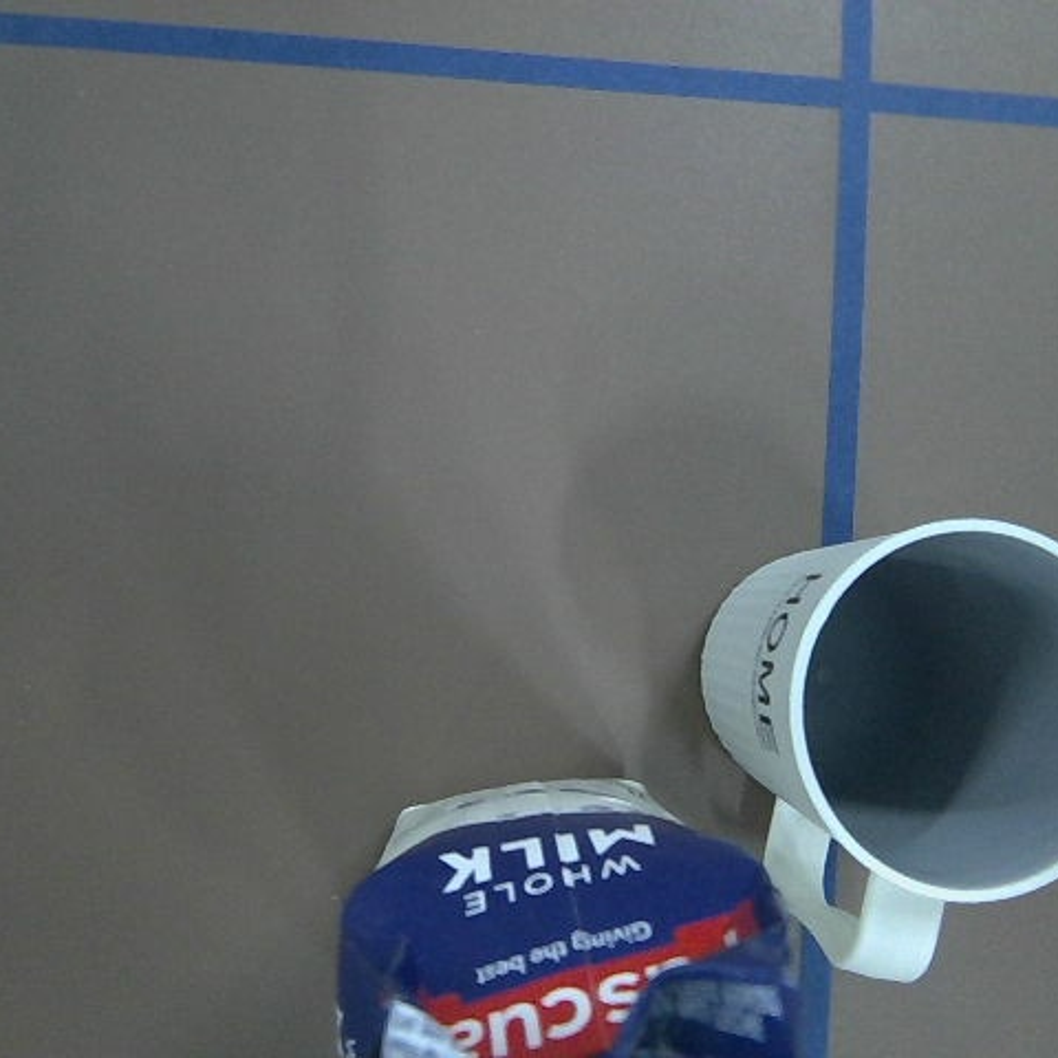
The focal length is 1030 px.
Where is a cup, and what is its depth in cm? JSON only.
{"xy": [935, 688], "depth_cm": 30.9}
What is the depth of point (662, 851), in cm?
19.7
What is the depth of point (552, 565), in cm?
31.6
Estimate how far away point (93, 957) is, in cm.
30.2
